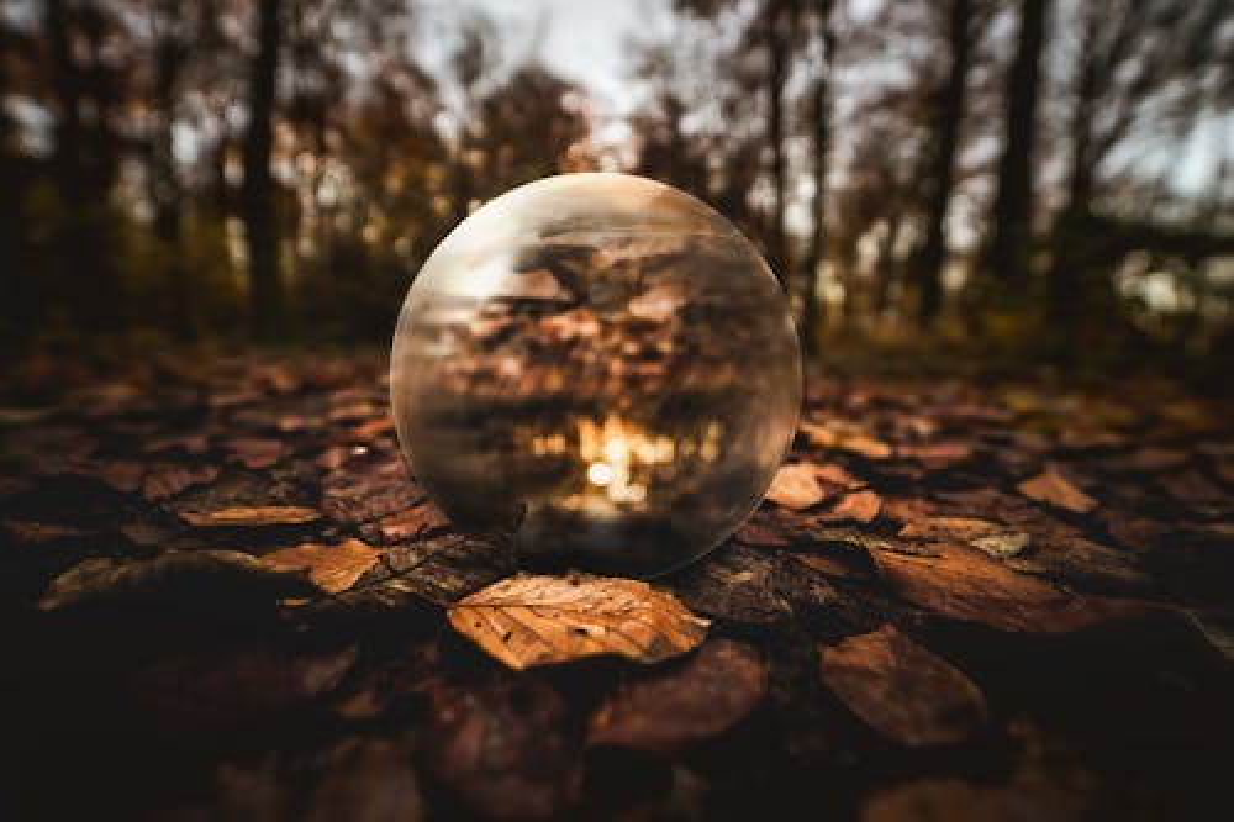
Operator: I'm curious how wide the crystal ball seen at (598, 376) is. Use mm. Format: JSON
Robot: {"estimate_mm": 79}
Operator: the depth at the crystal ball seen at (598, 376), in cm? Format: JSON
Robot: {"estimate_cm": 13.2}
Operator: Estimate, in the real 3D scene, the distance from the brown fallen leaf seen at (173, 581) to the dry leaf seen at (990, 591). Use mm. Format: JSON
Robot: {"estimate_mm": 159}
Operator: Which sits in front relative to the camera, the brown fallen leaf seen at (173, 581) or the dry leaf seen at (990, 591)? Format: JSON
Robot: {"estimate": "brown fallen leaf"}
